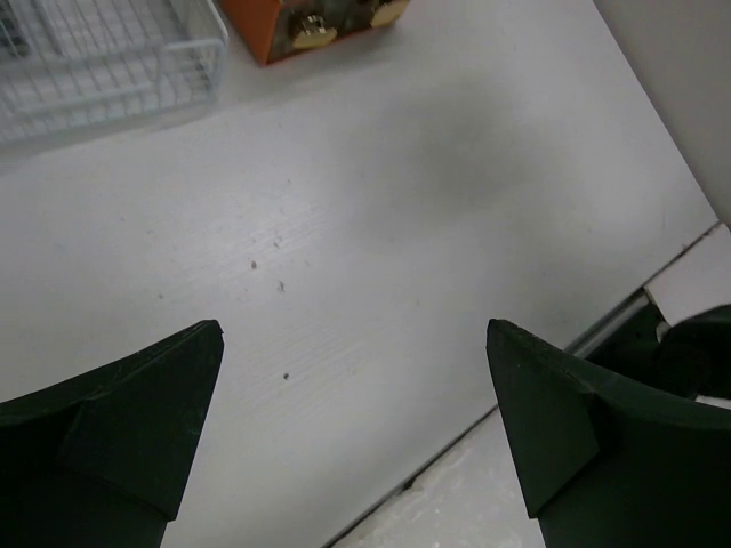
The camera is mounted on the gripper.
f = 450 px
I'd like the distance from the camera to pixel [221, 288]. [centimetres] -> 34
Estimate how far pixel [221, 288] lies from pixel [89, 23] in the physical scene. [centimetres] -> 23
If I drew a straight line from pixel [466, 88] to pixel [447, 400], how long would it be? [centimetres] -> 32
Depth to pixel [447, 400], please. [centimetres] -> 38
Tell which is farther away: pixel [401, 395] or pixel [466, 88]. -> pixel [466, 88]
